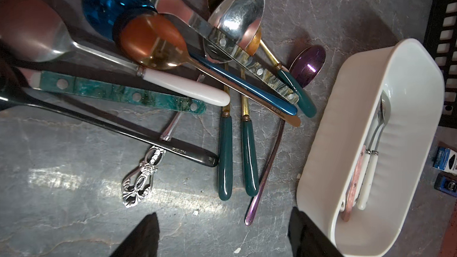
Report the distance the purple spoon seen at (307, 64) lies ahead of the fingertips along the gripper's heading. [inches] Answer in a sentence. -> To be level with the purple spoon seen at (307, 64), the gripper must still advance 5.9 in.
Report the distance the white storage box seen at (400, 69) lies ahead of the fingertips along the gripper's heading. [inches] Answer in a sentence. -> To be level with the white storage box seen at (400, 69), the gripper must still advance 8.8 in.
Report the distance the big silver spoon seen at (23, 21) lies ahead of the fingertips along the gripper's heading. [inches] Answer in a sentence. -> To be level with the big silver spoon seen at (23, 21), the gripper must still advance 2.7 in.
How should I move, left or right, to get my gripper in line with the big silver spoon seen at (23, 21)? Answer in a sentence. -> From the hand's current position, the big silver spoon seen at (23, 21) is to the left.
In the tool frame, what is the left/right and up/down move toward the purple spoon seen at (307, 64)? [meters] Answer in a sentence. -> To center the purple spoon seen at (307, 64) on the tool axis, the gripper moves 0.089 m right and 0.031 m up.
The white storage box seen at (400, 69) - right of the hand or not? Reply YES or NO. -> YES
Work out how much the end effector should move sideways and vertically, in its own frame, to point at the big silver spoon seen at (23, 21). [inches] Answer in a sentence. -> To line the gripper up with the big silver spoon seen at (23, 21) in its own frame, it should move 4.8 in left and 3.1 in up.
